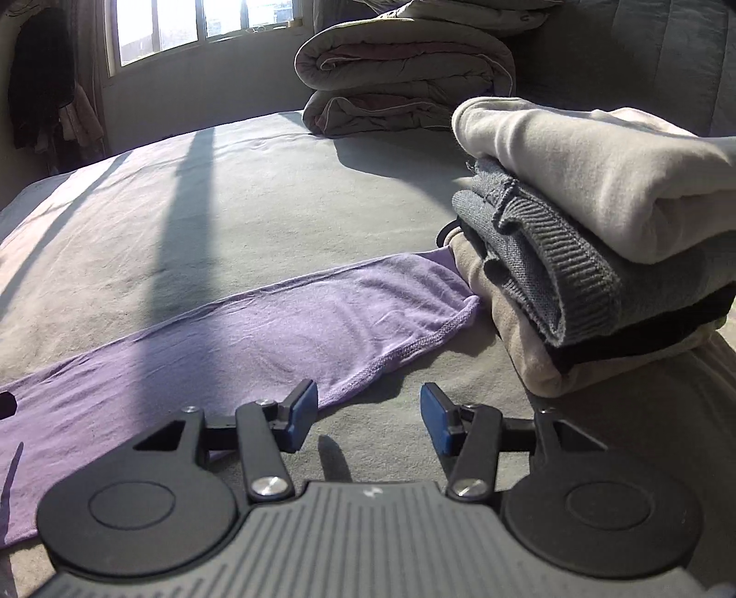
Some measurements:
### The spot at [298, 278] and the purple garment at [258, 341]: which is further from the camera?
spot at [298, 278]

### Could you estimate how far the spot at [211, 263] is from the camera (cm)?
29.8

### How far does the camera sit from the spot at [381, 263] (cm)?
28.2

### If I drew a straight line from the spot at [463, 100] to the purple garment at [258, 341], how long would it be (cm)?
72.0

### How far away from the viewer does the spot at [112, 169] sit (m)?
0.765

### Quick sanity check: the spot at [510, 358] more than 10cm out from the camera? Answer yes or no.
yes

